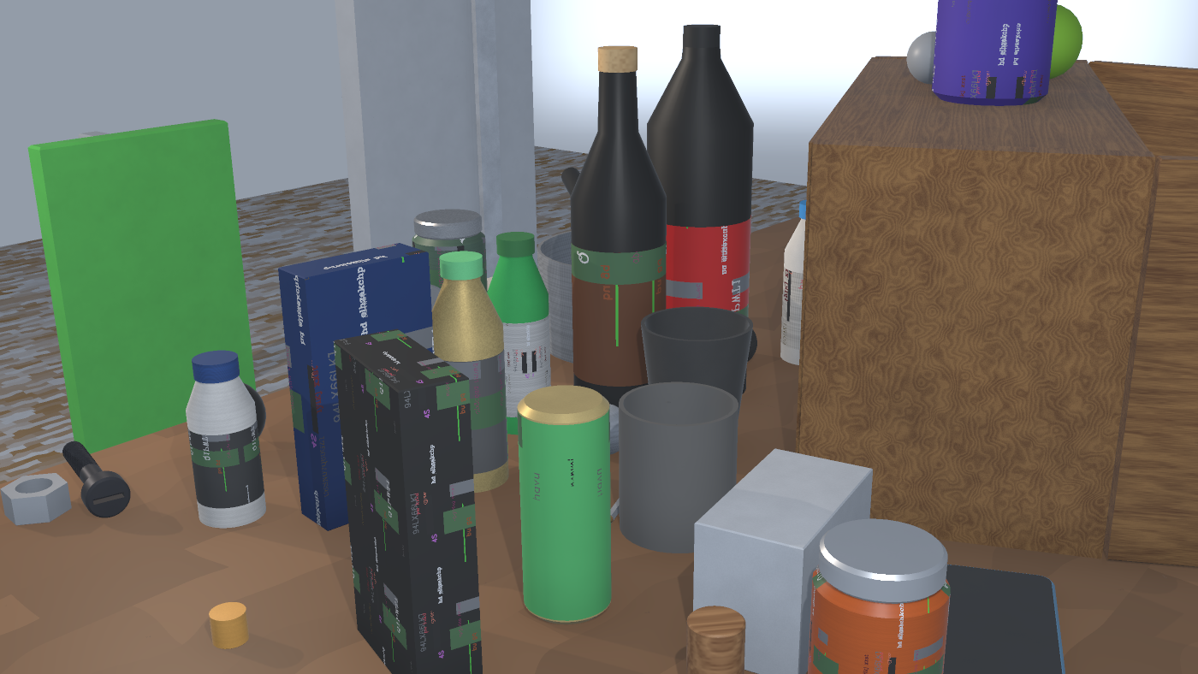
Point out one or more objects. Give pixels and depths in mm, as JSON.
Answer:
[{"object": "cap", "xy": [228, 625], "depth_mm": 711}, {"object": "box", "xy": [410, 504], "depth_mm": 621}]

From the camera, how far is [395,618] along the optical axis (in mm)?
666

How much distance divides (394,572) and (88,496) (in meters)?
0.322

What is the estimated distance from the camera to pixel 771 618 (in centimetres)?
67.1

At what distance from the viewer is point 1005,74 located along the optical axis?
90.4 centimetres

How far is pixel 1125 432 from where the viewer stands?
2.523ft

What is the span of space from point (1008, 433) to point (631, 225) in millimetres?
320

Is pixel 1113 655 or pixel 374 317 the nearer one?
pixel 1113 655

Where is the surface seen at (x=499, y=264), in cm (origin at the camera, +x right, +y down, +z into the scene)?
(-7.8, -5.7, 97.9)

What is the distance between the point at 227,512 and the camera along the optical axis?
854 mm

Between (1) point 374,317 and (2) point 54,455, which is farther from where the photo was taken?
(2) point 54,455

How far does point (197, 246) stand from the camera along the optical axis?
2.172 meters

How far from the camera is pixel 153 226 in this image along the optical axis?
6.894 feet

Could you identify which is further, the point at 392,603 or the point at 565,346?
the point at 565,346

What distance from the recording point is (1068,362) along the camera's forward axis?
0.771 metres

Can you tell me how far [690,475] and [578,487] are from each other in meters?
0.118

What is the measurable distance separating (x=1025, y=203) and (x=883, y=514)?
22.7 centimetres

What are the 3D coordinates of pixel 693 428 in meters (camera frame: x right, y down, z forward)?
(0.060, 0.058, 0.789)
